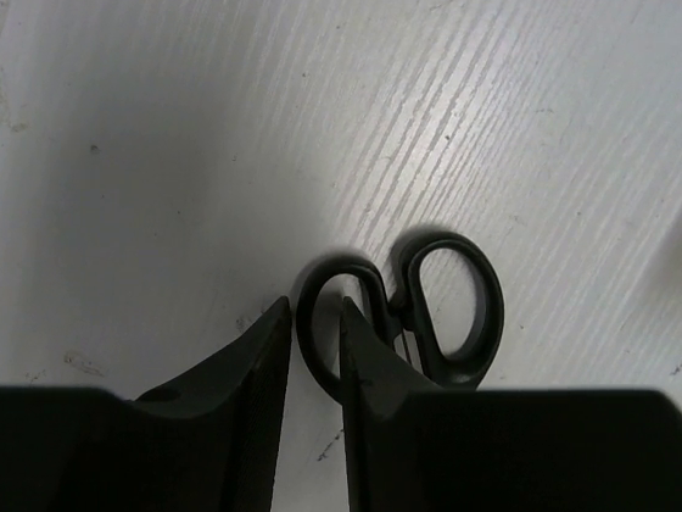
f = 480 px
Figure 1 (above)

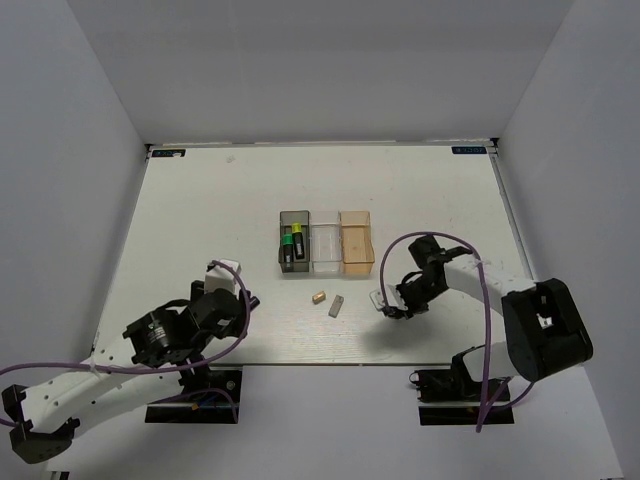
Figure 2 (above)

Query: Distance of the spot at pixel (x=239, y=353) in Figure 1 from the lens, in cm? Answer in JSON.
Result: {"answer_cm": 10.2}
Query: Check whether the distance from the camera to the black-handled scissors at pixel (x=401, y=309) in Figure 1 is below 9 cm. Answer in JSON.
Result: {"answer": false}
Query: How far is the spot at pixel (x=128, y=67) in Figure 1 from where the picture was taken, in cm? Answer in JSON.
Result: {"answer_cm": 12.9}
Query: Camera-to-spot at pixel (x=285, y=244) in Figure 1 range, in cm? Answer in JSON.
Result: {"answer_cm": 14.5}
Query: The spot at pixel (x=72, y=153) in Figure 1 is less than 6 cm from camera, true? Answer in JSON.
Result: {"answer": false}
